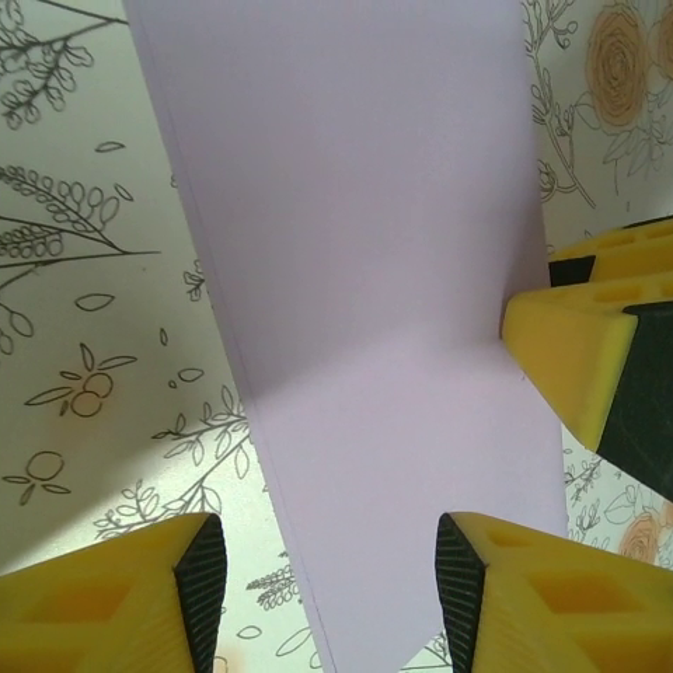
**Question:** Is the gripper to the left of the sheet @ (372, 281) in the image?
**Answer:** Yes.

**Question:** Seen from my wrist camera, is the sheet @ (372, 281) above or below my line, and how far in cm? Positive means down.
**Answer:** -2.6

